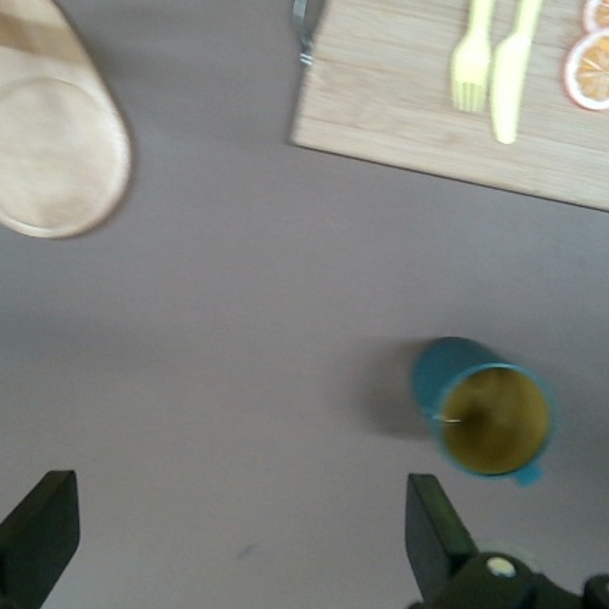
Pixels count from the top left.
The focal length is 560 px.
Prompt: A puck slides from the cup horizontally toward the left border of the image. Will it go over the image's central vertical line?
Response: yes

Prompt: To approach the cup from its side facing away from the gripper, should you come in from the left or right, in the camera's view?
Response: right

